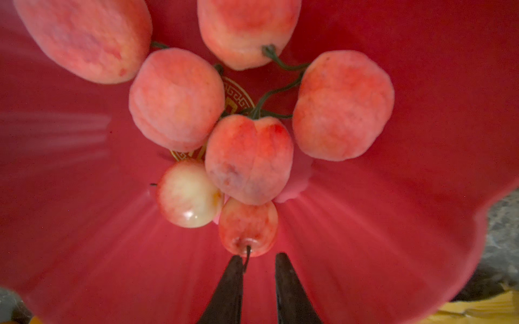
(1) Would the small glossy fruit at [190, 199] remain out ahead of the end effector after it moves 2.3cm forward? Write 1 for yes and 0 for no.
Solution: 0
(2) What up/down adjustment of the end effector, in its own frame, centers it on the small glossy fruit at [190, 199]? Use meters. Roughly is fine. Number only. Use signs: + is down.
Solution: -0.03
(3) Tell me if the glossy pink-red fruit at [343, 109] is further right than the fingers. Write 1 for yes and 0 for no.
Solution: 1
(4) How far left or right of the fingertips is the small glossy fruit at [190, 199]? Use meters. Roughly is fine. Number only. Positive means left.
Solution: 0.03
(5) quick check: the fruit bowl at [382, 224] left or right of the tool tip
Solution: right
